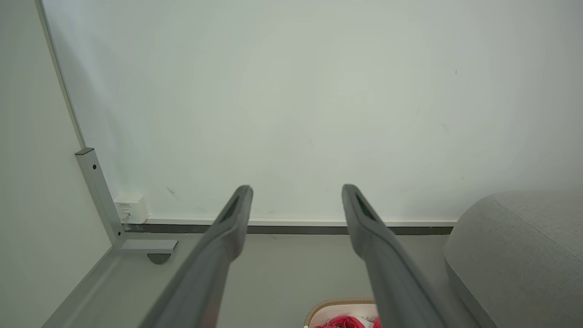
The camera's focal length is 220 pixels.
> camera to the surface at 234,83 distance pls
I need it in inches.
approx. 24.5 inches
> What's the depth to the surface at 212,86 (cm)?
approx. 62.4 centimetres
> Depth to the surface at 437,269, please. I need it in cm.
approx. 72.7 centimetres
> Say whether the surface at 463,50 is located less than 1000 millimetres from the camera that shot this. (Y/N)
Y
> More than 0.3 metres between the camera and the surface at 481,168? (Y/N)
Y
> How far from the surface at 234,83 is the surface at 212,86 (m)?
approx. 0.064 metres
